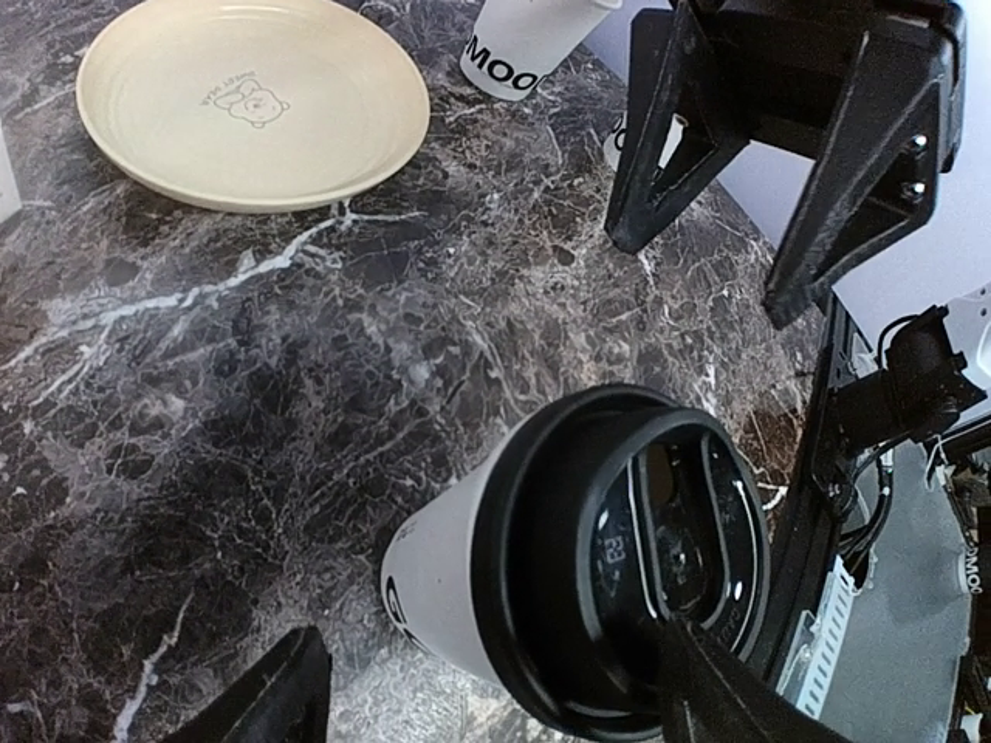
To line the gripper up with the white cup @ (521, 39), it needs to move 2.2cm right.
Along where the gripper points, the separation between its tips and the white cup @ (521, 39) is 31.8cm.
The yellow plate @ (228, 104) sits 29.0cm from the gripper's fingertips.
